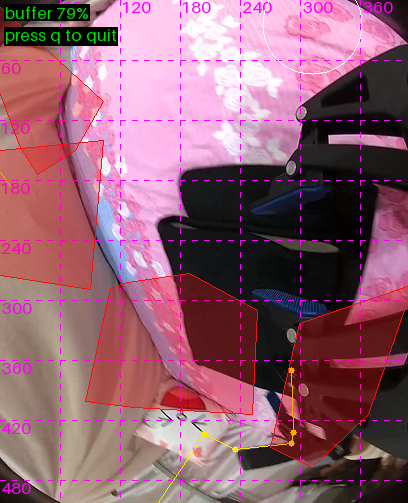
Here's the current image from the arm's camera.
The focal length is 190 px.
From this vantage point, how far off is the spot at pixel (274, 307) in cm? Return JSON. {"value_cm": 8.5}
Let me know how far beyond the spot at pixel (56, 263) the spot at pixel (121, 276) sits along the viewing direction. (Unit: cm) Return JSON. {"value_cm": 17.4}
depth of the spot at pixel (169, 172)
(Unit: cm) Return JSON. {"value_cm": 21.3}
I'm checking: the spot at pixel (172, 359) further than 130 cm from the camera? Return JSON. {"value": false}
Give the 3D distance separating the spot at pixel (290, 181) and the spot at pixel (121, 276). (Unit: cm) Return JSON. {"value_cm": 47.6}
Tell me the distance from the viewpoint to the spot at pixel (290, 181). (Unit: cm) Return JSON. {"value_cm": 7.4}
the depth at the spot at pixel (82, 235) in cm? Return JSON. {"value_cm": 36.6}
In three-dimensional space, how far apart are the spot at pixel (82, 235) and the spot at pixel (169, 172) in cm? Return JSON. {"value_cm": 28.2}
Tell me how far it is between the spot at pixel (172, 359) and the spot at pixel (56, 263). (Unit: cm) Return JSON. {"value_cm": 50.9}
